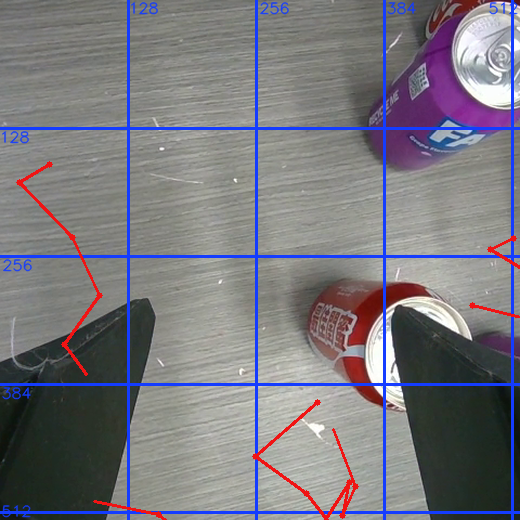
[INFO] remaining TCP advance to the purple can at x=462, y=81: 4.5 inches
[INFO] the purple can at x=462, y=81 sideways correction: right: 3.6 inches
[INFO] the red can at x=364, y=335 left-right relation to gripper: right
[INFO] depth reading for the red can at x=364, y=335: 7.7 inches
